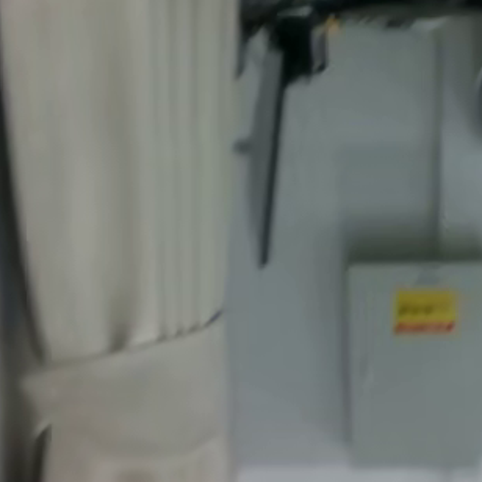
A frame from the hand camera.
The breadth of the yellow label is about 0.14 m.
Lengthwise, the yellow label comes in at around 0.20 m.
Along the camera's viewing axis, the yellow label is 3.04 m out.
